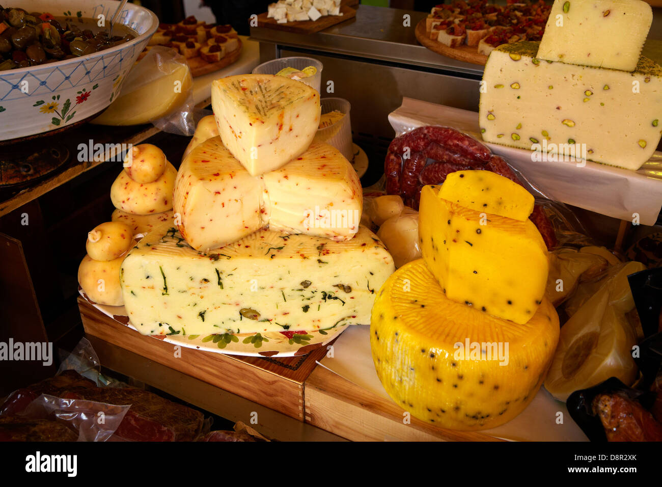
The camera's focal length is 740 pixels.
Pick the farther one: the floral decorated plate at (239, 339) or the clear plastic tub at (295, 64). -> clear plastic tub
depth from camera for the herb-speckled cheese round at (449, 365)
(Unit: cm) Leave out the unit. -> 63.4
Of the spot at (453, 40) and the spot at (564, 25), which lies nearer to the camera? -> spot at (564, 25)
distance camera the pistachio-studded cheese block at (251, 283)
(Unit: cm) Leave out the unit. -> 73.5
